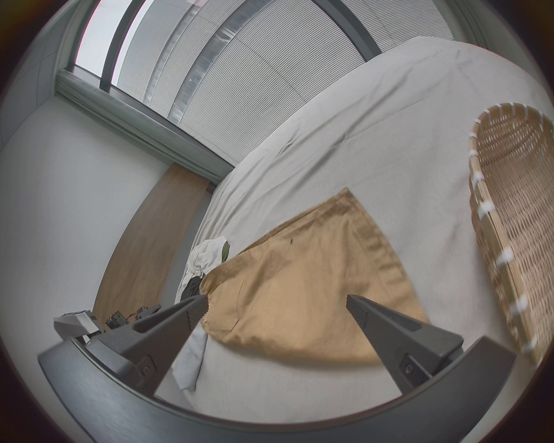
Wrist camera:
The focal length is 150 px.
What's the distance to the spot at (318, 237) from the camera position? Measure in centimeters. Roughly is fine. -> 25 centimeters
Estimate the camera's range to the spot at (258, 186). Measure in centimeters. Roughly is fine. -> 56 centimeters
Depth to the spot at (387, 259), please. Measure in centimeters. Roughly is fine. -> 15 centimeters
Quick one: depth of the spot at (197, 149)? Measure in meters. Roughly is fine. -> 1.08 meters
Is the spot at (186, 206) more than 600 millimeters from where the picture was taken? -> Yes
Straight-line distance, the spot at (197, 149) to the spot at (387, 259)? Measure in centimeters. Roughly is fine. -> 137 centimeters
